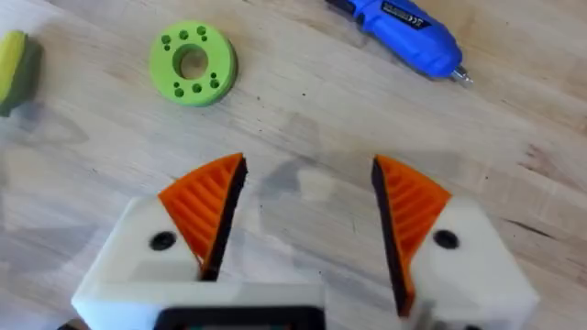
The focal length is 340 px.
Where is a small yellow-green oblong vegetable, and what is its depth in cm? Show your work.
Position in the image: (14, 60)
Endpoints: (21, 31), (21, 104)
Span in pixels = 104 - 31 = 73 px
Physical span ≈ 7.6 cm
Depth = focal length * physical span / span in pixels = 340 * 7.6 / 73 = 35.4 cm
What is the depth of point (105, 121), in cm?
37.2
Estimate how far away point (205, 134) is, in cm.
36.9
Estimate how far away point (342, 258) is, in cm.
36.4
